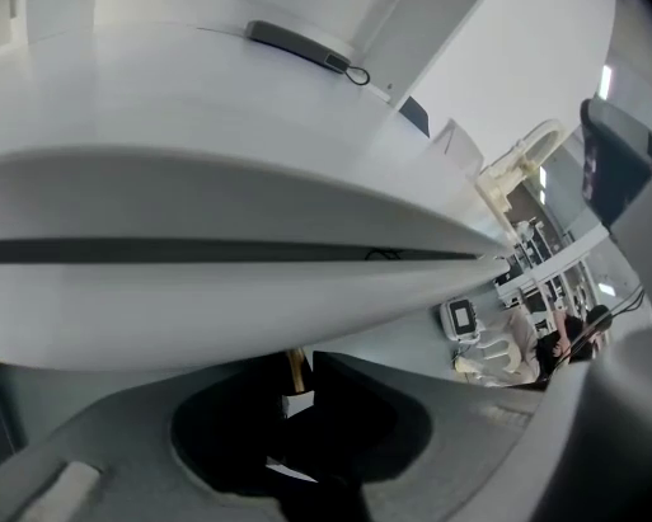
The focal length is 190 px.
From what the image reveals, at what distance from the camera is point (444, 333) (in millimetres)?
1329

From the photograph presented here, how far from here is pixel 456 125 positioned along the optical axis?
685 mm

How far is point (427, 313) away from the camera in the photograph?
1341 millimetres

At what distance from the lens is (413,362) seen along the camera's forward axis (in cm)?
106.1

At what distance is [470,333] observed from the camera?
45.01 inches
